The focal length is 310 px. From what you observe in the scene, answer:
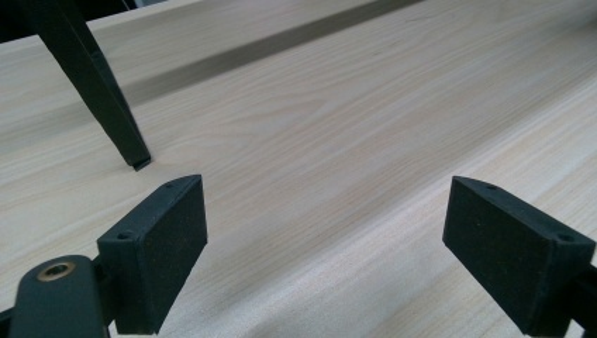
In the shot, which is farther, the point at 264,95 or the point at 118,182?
the point at 264,95

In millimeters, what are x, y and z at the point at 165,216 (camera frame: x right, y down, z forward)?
(-33, 11, 74)

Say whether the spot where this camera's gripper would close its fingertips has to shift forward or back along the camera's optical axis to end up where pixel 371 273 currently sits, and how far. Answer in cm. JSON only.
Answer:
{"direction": "forward", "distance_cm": 3.6}

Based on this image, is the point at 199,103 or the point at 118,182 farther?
the point at 199,103

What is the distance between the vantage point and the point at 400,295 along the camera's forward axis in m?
0.14

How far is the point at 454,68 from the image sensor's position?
0.30m

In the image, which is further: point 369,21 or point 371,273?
point 369,21

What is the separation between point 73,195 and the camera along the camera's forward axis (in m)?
0.20

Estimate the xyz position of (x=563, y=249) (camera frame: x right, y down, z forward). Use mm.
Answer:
(56, 17, 64)

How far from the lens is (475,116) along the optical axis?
0.24 meters

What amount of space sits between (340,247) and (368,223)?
0.074ft

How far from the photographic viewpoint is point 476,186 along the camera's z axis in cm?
9.0

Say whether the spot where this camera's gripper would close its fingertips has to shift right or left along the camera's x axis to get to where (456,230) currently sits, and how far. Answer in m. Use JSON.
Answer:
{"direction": "right", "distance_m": 0.041}

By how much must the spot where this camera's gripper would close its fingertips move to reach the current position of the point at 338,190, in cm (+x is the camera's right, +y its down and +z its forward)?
(1.5, 0.6, 7.7)

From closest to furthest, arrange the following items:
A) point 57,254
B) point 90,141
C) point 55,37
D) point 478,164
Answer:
point 55,37 → point 57,254 → point 478,164 → point 90,141

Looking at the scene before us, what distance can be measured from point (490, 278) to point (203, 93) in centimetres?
27.1

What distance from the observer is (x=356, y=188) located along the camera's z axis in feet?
0.63

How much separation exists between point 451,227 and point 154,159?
201 millimetres

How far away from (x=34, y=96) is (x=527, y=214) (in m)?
0.41

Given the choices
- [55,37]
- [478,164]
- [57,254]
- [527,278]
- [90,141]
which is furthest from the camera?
[90,141]

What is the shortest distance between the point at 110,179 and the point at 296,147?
0.13 metres

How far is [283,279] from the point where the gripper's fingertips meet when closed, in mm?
62

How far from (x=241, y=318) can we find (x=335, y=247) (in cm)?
5.8

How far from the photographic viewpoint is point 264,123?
0.815 feet

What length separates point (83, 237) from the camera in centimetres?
17.7

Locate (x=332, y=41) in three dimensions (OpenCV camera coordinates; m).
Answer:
(0.041, -0.151, 0.361)

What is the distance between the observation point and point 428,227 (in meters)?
0.17
